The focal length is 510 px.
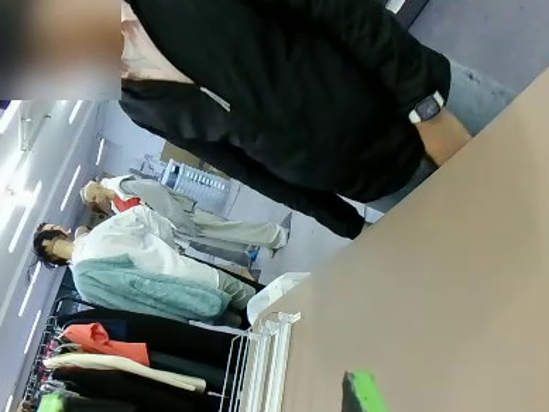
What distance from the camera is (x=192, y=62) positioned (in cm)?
75.4

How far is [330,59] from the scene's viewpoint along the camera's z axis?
30.96 inches

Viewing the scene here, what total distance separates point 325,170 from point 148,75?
1.117 ft

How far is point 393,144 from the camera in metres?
0.880

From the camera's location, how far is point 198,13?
0.713 meters

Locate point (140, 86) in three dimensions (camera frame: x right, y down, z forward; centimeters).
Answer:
(-21.3, -19.4, 79.6)

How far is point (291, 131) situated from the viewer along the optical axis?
83.0 cm

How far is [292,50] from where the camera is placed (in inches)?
30.35

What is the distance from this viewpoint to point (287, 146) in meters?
0.854

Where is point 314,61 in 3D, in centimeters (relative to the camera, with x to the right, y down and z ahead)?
(6.5, -22.5, 78.4)

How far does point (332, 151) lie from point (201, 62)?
265 millimetres

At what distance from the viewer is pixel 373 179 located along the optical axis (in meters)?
0.933

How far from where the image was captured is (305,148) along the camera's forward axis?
0.858 meters

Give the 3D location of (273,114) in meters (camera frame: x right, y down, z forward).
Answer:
(-0.001, -0.143, 0.804)
